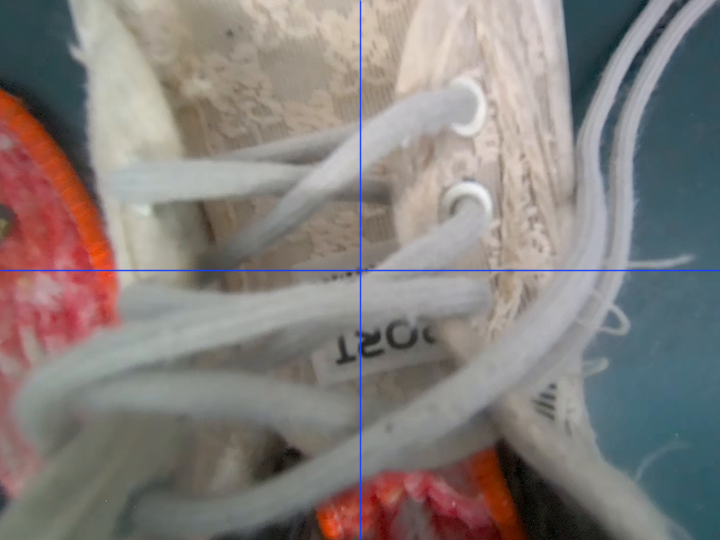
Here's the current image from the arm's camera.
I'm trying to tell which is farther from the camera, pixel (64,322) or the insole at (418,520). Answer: Pixel (64,322).
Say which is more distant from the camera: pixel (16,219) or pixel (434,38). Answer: Pixel (16,219).
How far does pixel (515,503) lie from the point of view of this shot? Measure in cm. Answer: Approximately 7.3 cm.
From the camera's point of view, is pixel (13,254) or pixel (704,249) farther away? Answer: Pixel (13,254).
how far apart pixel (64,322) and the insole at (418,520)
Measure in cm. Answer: Approximately 12.1 cm.
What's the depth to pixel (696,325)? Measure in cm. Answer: Approximately 10.0 cm.
